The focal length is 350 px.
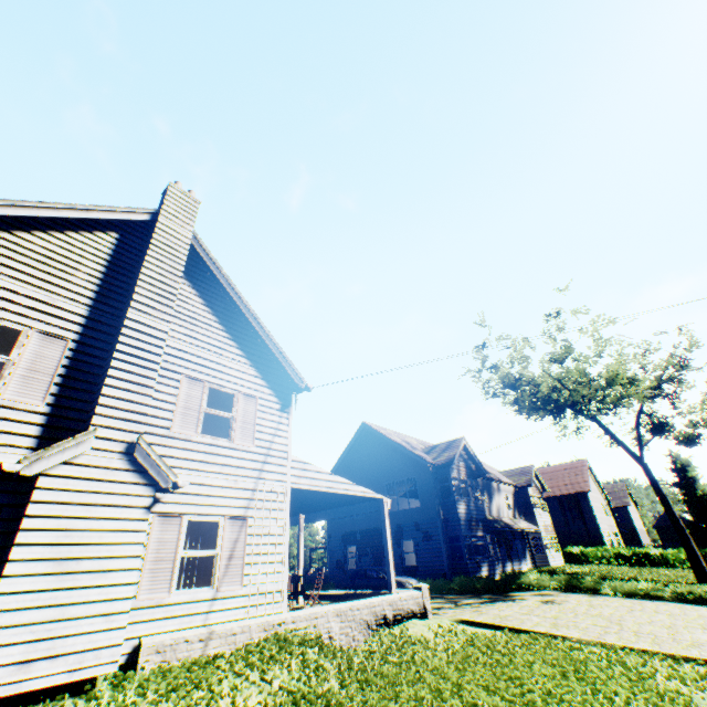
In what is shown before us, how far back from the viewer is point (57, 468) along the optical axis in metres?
6.55

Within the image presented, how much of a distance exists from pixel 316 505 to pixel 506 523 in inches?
800

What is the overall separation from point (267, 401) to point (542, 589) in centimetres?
1840

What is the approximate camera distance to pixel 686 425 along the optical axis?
84.0 ft

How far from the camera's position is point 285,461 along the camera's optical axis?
1116 centimetres

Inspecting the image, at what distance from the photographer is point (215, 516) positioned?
8.91 metres

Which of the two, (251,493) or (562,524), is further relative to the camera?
(562,524)

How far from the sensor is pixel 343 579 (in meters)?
20.4

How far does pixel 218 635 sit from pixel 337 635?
3740 millimetres

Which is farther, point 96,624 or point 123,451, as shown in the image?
point 123,451

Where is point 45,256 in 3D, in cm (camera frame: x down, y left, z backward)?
(-228, 725, -833)

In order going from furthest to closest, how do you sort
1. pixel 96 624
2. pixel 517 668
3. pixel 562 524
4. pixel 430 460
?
pixel 562 524, pixel 430 460, pixel 517 668, pixel 96 624

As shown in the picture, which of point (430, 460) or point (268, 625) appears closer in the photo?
point (268, 625)

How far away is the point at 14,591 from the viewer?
5590 millimetres

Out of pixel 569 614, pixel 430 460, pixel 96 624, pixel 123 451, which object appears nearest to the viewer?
pixel 96 624

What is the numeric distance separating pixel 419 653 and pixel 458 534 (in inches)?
542

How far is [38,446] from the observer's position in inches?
273

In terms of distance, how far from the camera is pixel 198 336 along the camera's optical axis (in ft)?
34.7

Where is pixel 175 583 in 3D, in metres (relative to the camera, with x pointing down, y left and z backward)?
(5.02, 3.89, -7.71)

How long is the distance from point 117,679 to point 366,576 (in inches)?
621

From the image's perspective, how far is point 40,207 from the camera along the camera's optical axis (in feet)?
27.0

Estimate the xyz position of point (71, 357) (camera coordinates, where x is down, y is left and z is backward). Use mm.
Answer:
(87, 6328, -7926)

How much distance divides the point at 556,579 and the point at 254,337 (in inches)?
795
